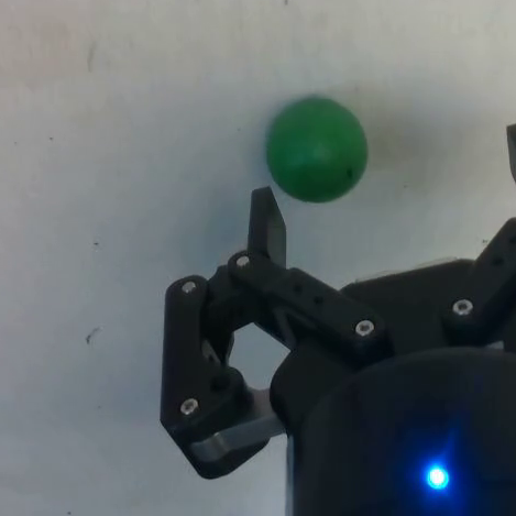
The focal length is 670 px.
How much is the width of the small green ball? Measure in inches. Tell me briefly. Answer: Around 1.6in, I'd say.
